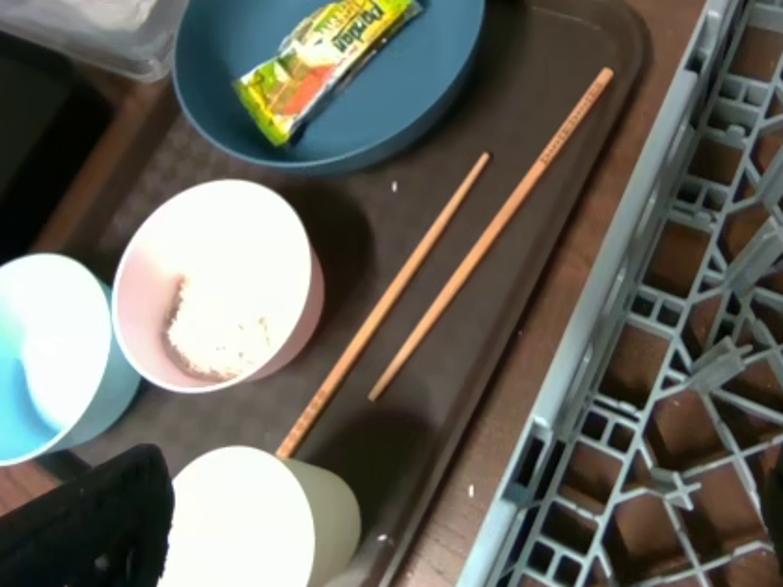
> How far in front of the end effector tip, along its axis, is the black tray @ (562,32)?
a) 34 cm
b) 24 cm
a
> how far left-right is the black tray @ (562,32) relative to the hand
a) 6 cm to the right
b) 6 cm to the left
a
